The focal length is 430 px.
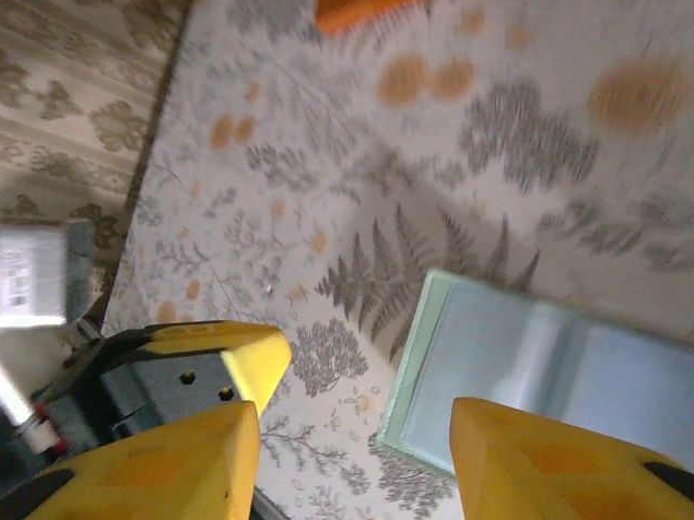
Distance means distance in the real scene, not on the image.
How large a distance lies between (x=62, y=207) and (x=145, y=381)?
480 mm

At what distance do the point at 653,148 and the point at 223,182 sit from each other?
347 millimetres

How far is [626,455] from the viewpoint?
65mm

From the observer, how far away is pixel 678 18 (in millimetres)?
201

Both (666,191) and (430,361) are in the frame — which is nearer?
(666,191)

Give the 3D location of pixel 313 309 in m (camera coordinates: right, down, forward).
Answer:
(-0.025, 0.037, 0.318)

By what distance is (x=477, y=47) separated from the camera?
0.27 meters

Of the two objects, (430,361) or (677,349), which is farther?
(430,361)

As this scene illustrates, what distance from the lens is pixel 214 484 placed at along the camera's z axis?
6.6cm

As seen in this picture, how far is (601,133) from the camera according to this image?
8.42 inches

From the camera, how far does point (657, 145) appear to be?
0.20 m

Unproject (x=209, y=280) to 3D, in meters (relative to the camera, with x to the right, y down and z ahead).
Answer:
(-0.132, 0.019, 0.409)

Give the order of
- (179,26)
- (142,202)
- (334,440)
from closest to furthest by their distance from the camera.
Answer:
(334,440), (142,202), (179,26)

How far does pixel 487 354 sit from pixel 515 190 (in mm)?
92

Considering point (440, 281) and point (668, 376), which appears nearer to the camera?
point (668, 376)

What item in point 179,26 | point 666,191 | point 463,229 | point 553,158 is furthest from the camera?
point 179,26

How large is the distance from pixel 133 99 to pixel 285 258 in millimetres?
391

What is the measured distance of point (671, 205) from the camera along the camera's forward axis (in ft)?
0.63

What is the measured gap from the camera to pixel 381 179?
0.976 feet

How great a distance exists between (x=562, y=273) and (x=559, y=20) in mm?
144

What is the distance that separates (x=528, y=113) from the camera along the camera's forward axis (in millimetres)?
239

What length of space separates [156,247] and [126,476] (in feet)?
1.50

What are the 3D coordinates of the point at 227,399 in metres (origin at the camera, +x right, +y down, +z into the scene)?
(-0.051, 0.060, 0.184)
